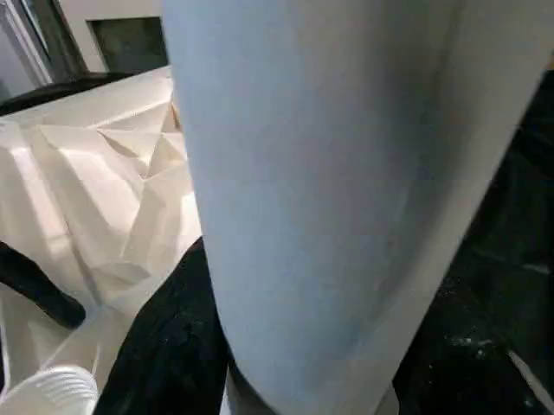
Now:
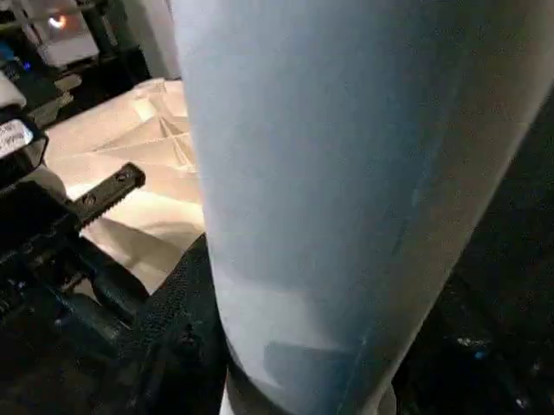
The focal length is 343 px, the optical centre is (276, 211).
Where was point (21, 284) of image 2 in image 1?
out of view
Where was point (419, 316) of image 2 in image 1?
on the gripper
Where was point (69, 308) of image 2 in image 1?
out of view
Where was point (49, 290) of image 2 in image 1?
out of view
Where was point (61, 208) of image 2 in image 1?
out of view
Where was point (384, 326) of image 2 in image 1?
on the gripper
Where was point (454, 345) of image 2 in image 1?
on the gripper
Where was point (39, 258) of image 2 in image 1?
out of view
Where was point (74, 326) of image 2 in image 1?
out of view
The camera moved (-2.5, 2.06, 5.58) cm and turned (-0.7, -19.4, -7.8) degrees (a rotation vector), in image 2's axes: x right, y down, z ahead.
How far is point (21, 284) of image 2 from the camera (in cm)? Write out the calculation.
Match in image 1: out of view, so can't triangulate
Depth by eye ≈ 16.9 cm
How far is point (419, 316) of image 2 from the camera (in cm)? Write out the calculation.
Match in image 1: it moves with the camera, so can't triangulate
Depth by eye ≈ 6.4 cm
